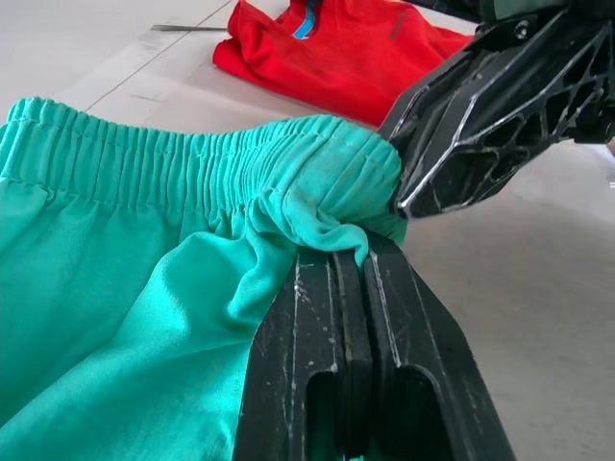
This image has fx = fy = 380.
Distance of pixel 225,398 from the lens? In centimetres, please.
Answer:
~8.4 cm
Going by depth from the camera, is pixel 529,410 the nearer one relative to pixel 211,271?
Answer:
No
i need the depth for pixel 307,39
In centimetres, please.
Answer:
~30.5 cm
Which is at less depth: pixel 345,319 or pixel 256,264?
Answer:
Pixel 345,319
